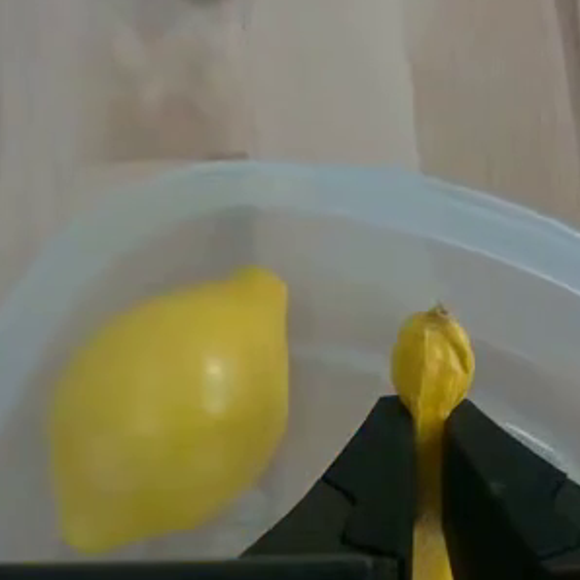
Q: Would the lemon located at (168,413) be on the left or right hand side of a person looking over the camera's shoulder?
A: left
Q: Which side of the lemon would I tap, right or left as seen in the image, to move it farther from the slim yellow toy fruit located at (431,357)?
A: right
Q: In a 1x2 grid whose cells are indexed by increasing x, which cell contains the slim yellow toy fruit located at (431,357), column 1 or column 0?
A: column 1
